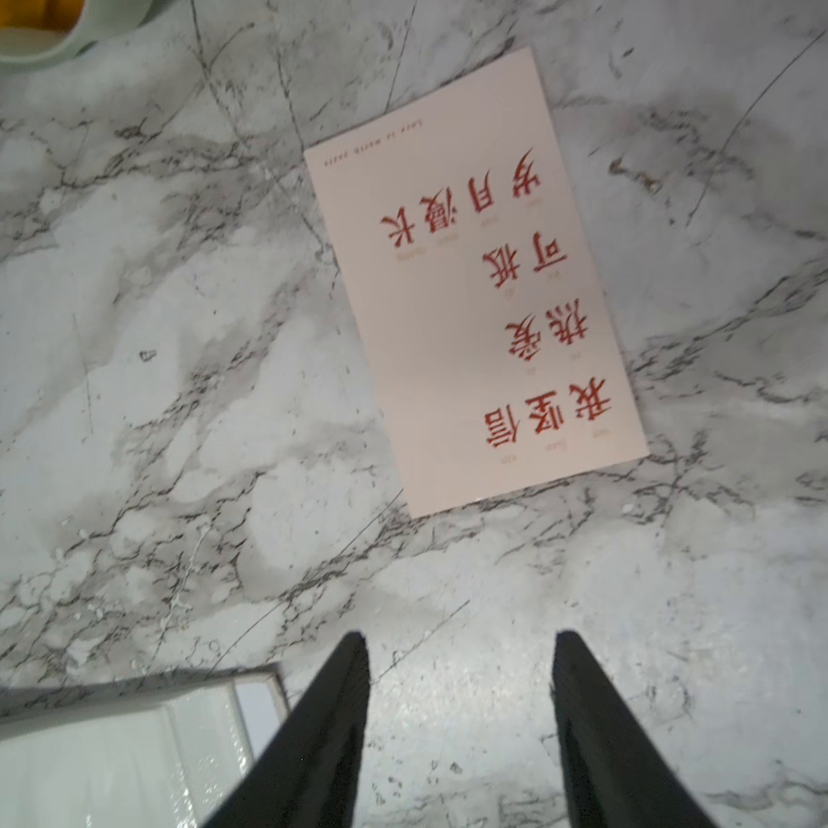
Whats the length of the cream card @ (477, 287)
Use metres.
0.148 m
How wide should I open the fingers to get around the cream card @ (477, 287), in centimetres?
9.5 cm
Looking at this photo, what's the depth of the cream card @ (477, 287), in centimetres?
18.0 cm
